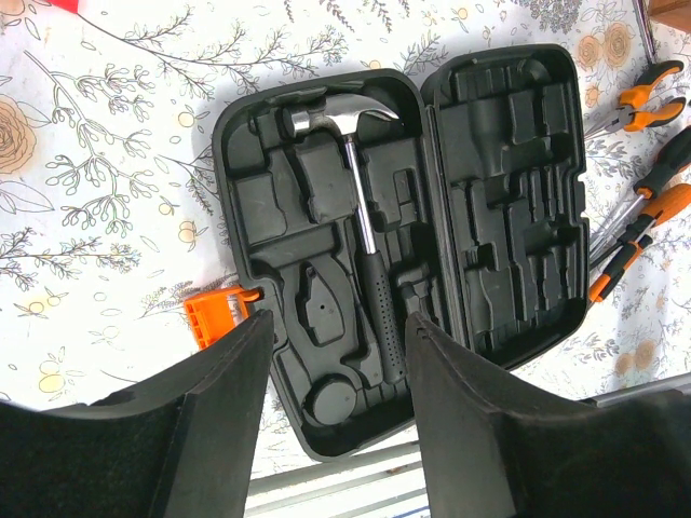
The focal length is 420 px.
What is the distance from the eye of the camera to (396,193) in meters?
0.289

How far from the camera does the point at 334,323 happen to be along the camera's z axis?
11.47 inches

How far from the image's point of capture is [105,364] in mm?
252

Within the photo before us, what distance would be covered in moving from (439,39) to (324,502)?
0.375 meters

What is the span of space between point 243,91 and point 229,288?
123 millimetres

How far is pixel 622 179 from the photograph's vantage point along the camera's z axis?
0.431 metres

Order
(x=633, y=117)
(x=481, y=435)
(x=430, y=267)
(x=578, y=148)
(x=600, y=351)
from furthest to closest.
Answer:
1. (x=600, y=351)
2. (x=633, y=117)
3. (x=578, y=148)
4. (x=430, y=267)
5. (x=481, y=435)

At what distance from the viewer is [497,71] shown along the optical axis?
1.075 feet

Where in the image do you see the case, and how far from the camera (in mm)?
(509,215), 337 mm

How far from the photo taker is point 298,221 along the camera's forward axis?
10.76 inches

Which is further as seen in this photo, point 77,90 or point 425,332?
point 77,90

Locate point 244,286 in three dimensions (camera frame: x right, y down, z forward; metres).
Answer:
(-0.061, 0.013, 0.246)

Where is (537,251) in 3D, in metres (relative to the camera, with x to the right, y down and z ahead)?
(0.169, -0.011, 0.373)

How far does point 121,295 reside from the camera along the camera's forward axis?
0.819 feet

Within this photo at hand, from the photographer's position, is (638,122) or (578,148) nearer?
(578,148)

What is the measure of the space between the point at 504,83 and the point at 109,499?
0.365 m

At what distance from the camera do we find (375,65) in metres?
0.292

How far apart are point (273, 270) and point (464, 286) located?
14.5 centimetres
